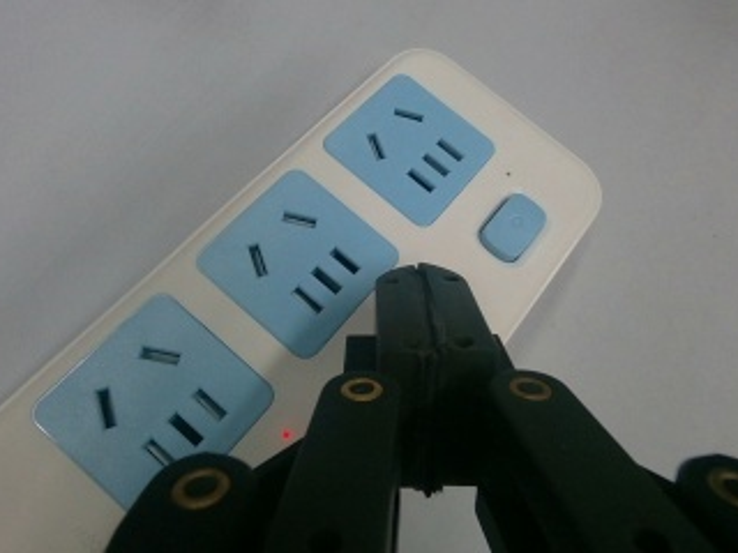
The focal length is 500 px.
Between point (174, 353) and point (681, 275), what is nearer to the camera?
point (174, 353)

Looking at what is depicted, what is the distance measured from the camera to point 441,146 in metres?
0.131

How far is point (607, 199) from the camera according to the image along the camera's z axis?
0.169 meters

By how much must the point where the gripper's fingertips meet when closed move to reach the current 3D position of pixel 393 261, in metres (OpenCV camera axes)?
(-0.004, -0.011, 0.005)

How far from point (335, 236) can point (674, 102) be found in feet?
0.501

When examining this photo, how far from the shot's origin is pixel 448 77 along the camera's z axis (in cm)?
14.0

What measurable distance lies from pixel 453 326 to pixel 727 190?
0.154m

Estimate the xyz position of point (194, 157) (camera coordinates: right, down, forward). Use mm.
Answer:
(-53, -36, 153)

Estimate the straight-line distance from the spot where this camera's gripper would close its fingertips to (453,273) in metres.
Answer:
0.013

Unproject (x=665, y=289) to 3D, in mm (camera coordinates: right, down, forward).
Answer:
(96, 4, 161)

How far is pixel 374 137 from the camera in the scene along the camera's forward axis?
12.9 centimetres

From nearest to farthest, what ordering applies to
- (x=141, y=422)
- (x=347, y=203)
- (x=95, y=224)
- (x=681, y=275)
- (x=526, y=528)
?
(x=526, y=528)
(x=141, y=422)
(x=347, y=203)
(x=95, y=224)
(x=681, y=275)

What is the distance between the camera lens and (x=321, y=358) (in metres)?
0.108

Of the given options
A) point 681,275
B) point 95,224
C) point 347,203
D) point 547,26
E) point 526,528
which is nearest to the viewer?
point 526,528

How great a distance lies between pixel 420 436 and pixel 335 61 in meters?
0.137

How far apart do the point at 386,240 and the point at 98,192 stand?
8.8 cm

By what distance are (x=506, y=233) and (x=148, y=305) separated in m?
0.084

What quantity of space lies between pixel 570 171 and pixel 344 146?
0.061 metres

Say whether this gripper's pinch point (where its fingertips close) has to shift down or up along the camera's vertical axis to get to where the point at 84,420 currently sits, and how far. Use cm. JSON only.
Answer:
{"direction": "down", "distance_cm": 2.1}

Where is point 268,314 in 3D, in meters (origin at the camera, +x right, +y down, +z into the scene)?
(-0.022, 0.008, 0.110)

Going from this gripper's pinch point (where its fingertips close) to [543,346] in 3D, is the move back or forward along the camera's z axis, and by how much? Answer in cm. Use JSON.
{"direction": "forward", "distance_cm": 3.5}

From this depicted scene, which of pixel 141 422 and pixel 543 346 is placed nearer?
pixel 141 422

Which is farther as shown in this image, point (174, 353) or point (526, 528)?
point (174, 353)

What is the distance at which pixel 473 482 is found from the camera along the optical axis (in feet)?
0.269

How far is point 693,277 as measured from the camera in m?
0.163

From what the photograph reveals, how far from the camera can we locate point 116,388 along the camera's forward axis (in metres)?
0.101

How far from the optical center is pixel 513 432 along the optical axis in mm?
63
